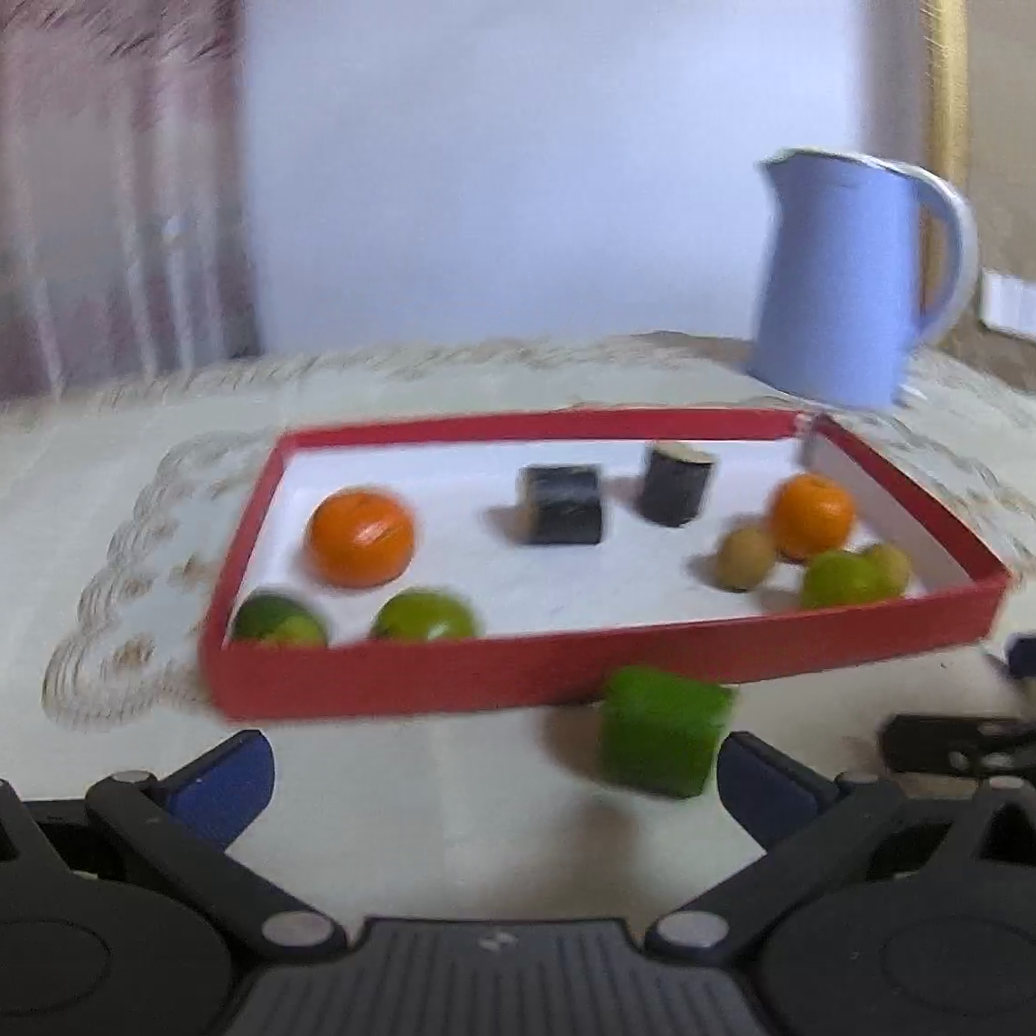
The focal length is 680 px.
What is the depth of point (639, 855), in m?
0.167
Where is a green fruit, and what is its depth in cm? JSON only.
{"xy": [416, 613], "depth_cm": 20.8}
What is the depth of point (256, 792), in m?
0.126
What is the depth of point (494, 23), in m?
0.877
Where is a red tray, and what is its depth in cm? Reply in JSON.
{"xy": [357, 678], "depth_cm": 19.8}
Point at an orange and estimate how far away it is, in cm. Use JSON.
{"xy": [361, 532], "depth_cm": 25.8}
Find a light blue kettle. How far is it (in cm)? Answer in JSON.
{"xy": [843, 323], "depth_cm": 50.1}
